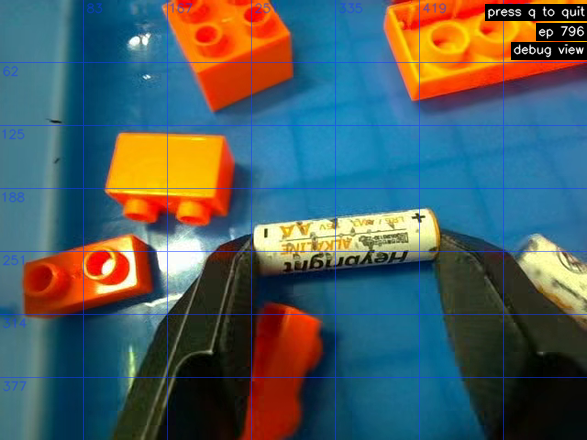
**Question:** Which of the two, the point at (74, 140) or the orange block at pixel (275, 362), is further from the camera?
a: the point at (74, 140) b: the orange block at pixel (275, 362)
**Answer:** a

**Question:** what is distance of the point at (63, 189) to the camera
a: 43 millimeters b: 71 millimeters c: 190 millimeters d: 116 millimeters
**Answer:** d

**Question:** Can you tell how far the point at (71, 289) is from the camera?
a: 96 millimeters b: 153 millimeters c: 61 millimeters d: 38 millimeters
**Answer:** a

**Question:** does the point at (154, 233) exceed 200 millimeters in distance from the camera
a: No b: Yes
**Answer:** a

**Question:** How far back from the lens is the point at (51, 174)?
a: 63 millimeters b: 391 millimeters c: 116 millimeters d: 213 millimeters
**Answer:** c

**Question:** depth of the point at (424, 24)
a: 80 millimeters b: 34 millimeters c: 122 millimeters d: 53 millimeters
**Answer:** c

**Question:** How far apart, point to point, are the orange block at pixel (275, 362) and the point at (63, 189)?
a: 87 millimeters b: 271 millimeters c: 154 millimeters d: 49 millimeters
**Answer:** a

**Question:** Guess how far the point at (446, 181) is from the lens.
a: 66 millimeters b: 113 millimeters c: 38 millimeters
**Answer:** b

